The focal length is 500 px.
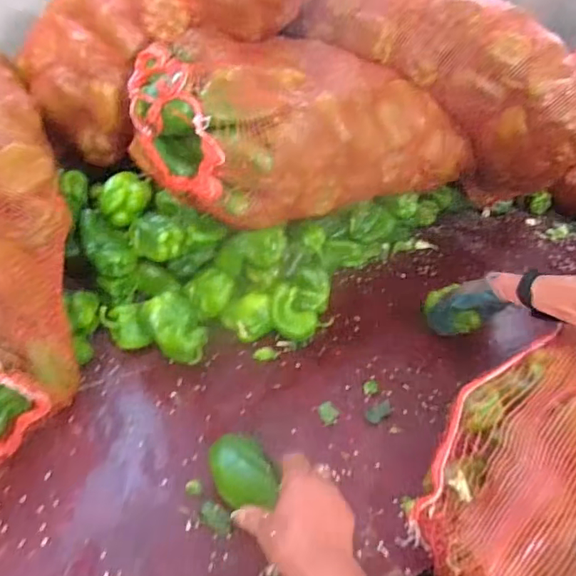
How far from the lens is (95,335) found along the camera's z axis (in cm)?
89.7

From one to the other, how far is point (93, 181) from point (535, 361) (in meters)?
0.892

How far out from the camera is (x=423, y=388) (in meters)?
0.860

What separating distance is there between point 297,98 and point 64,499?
67.3cm

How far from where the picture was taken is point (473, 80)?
0.990 metres

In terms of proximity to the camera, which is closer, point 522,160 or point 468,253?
point 522,160

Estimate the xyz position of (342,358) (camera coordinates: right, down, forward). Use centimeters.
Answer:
(9.9, 12.8, 90.6)

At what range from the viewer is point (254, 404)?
807 mm

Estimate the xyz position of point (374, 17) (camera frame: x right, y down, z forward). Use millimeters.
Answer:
(180, -561, 1039)

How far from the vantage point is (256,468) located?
1.997 ft

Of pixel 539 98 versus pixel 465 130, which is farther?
pixel 465 130

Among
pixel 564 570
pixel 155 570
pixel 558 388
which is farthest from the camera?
pixel 558 388

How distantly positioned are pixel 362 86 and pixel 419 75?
0.133m

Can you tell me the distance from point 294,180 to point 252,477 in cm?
46.3

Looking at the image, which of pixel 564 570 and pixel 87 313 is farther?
pixel 87 313

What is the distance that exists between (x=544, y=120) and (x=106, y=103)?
0.837m

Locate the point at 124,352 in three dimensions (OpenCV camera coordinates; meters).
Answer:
(-0.287, 0.113, 0.880)

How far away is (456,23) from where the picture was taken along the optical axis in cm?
99.1

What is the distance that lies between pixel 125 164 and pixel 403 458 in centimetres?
77.3

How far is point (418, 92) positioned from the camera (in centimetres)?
102.9

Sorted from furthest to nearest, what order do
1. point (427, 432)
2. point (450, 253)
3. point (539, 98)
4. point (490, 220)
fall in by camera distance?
point (490, 220) → point (450, 253) → point (539, 98) → point (427, 432)

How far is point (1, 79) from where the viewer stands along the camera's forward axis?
87.2cm

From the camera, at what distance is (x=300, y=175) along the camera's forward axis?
0.826 metres
